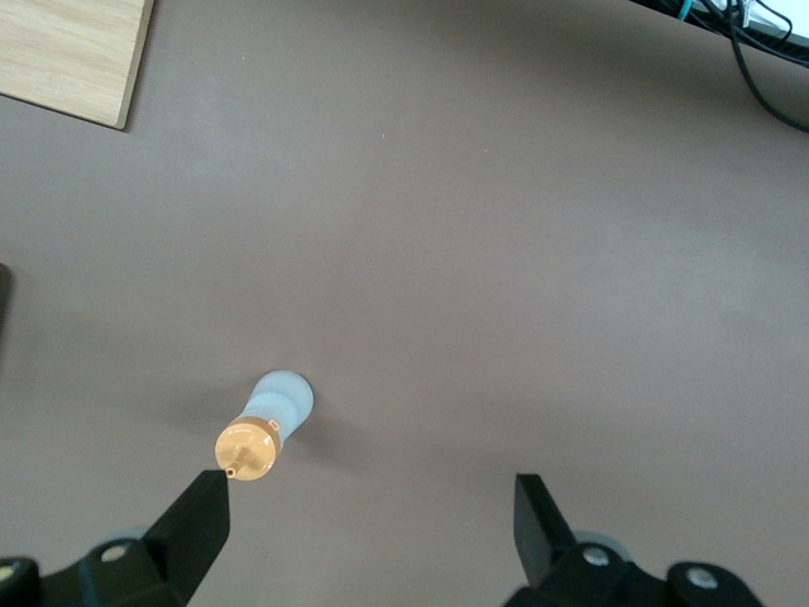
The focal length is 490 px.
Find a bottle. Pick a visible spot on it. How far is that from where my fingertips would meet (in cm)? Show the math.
Where the fingertips would meet: pixel (375, 483), depth ~ 16.4 cm
Bottle: pixel (282, 398), depth ~ 50.8 cm
Forward = object depth - fingertip depth = 50.8 - 16.4 = 34.4 cm
Right of the fingertips ~ -11.9 cm
Down from the fingertips ~ 3.7 cm
Total distance = sqrt(forward**2 + right**2 + down**2) = sqrt(34.4**2 + (-11.9)**2 + 3.7**2) = 36.6 cm
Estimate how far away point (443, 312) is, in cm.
58.0
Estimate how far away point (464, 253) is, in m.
0.573
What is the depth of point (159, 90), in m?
0.538
